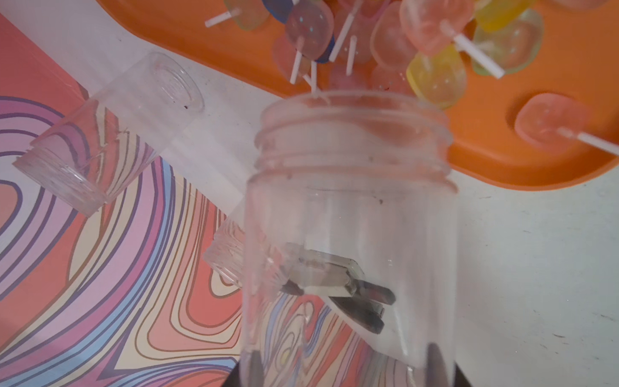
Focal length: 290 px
So how far away from us is the spot at pixel (162, 160) in this picture?
A) 0.472 meters B) 0.241 meters
=> A
Where along the depth axis is the spot at pixel (280, 94), counting from the camera?
A) 0.304 meters B) 0.831 meters C) 0.502 meters D) 0.183 meters
=> D
What's the depth of the spot at pixel (546, 303) in this frame?
A) 0.207 meters B) 0.449 meters
=> A
